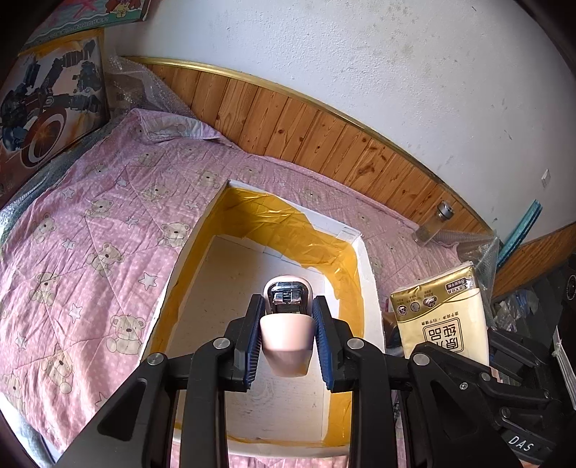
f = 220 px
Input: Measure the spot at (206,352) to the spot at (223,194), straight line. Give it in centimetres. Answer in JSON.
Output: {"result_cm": 26.0}
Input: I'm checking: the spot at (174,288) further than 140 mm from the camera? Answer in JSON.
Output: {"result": true}
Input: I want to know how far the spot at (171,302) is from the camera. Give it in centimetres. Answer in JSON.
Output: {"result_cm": 20.2}
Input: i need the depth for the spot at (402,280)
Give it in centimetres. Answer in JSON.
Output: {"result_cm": 52.0}
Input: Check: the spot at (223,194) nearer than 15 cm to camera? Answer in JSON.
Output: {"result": false}
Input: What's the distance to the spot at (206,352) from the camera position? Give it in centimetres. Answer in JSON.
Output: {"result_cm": 7.2}
